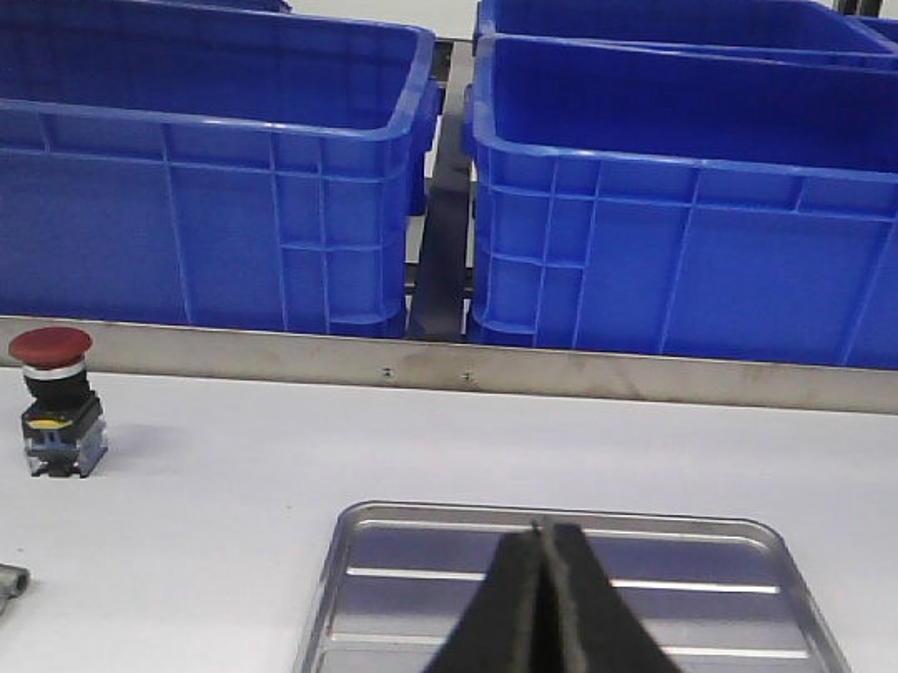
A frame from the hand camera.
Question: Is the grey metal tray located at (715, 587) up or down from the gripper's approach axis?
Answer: In gripper coordinates, pointing straight at the grey metal tray located at (715, 587) requires the gripper to move down.

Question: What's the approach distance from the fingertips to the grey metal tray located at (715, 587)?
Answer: 25.3 centimeters.

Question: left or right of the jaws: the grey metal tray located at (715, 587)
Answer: It's right for the grey metal tray located at (715, 587).

